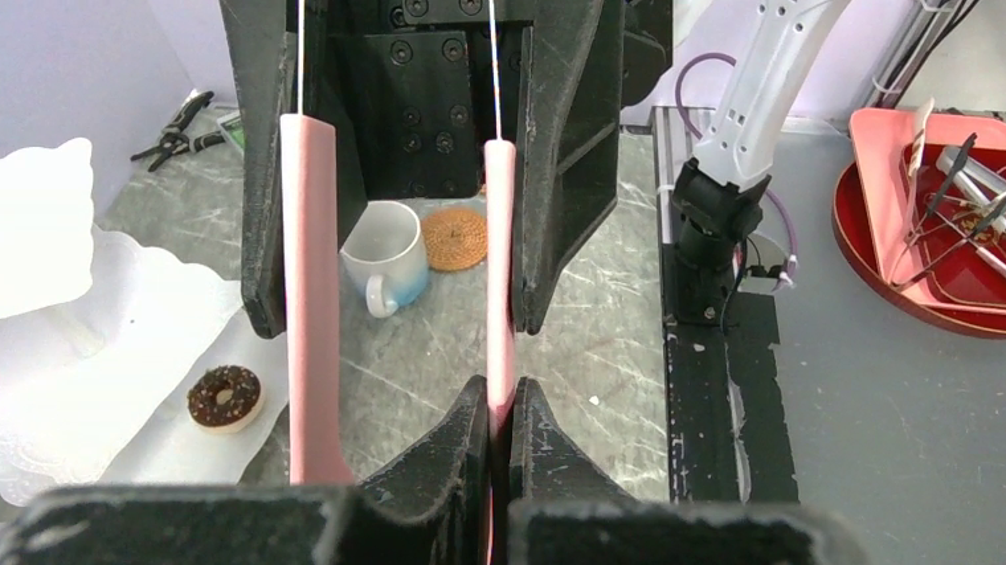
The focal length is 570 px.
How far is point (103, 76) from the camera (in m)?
0.714
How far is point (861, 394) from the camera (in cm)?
58.7
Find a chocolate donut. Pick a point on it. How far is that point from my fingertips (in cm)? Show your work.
Where the fingertips would meet: at (508, 387), depth ≈ 14.9 cm
Chocolate donut: at (223, 398), depth ≈ 55.7 cm
Ahead = object depth - fingertip depth = 55.7 - 14.9 = 40.8 cm
Right of the fingertips ≈ -29.7 cm
Down from the fingertips ≈ 6.0 cm
Straight-line distance = sqrt(ahead^2 + right^2 + down^2) = sqrt(40.8^2 + (-29.7)^2 + 6.0^2) = 50.8 cm
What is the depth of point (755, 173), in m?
0.532
